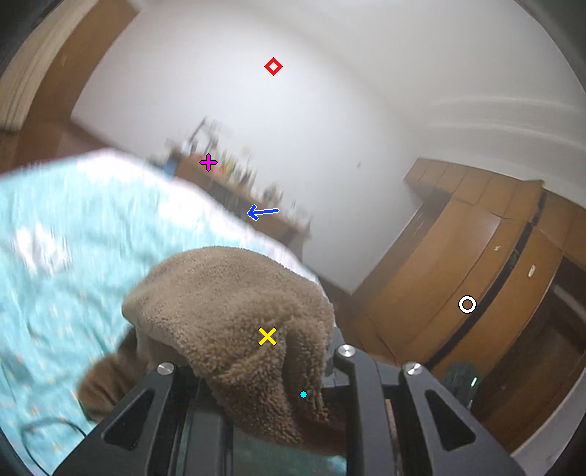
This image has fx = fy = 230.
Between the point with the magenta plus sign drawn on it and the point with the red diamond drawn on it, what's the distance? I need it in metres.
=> 1.43
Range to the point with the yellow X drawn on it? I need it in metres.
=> 0.06
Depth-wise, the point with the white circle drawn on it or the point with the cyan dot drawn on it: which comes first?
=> point with the cyan dot drawn on it
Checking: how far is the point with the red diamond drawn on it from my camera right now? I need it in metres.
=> 2.06
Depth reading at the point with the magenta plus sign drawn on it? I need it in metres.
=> 2.25
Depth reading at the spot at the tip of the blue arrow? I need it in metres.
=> 2.50
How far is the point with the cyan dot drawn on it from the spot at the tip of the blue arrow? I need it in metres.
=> 2.51
